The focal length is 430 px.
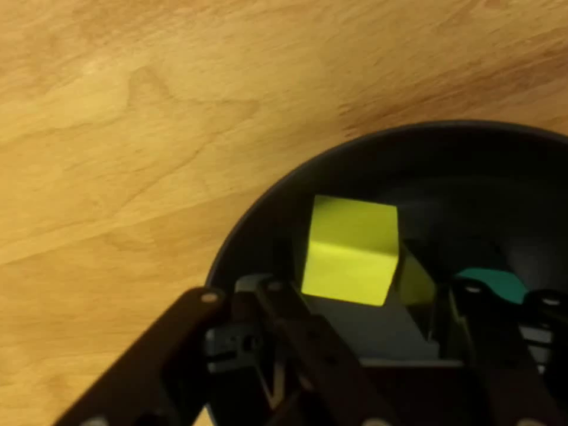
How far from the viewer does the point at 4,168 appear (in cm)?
23.9

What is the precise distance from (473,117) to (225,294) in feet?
0.448

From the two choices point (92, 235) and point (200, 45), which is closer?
point (200, 45)

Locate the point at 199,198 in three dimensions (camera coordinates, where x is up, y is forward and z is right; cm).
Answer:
(0.7, 22.2, -4.4)

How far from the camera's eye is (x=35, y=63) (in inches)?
8.66

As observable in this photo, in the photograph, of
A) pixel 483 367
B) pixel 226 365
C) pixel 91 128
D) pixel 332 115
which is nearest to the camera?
pixel 483 367

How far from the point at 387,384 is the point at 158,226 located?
169mm

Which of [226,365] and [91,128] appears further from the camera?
[91,128]

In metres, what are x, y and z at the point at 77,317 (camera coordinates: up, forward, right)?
(-0.063, 0.255, -0.124)

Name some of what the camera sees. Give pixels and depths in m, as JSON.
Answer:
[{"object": "yellow block", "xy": [352, 254], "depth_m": 0.157}]

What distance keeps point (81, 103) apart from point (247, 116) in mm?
89

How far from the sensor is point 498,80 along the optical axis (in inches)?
7.19

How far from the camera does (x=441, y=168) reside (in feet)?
0.557

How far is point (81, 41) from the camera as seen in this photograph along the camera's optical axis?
0.212m

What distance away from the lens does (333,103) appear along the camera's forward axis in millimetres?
198

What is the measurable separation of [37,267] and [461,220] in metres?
0.232

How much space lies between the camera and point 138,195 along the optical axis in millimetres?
228

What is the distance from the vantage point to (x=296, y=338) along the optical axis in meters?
0.095
